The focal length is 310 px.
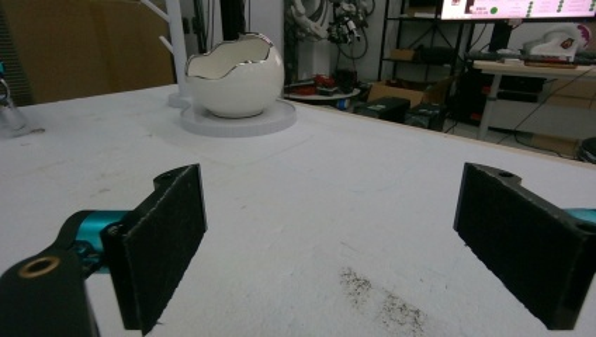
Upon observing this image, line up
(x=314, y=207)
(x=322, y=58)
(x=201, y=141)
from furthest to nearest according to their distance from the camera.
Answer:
(x=322, y=58)
(x=201, y=141)
(x=314, y=207)

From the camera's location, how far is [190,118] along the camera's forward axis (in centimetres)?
41.9

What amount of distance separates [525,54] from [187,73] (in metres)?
1.50

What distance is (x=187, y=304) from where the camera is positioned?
0.15 m

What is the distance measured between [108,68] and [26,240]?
0.98 metres

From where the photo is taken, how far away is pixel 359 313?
0.15 meters

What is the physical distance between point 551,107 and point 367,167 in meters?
1.80

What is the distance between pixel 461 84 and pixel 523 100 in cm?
62.0

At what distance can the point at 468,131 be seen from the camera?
1.98m

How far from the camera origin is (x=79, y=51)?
3.036 ft

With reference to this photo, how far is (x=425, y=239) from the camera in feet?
0.66

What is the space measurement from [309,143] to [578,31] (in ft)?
5.16

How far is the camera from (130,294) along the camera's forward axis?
0.199 ft

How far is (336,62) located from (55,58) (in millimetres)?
2570

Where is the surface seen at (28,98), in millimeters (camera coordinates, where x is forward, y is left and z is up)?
(881, 780, 201)

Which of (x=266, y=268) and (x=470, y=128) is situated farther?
(x=470, y=128)

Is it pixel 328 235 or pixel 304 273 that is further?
pixel 328 235

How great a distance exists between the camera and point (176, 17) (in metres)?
0.48

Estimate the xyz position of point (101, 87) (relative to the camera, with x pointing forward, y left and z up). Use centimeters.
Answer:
(99.0, 63.8, 26.3)

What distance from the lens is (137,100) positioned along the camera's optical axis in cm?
55.9

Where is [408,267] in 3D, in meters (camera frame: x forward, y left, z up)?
(0.178, -0.065, -0.058)

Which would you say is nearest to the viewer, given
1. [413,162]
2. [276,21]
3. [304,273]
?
[304,273]

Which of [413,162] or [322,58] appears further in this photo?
[322,58]
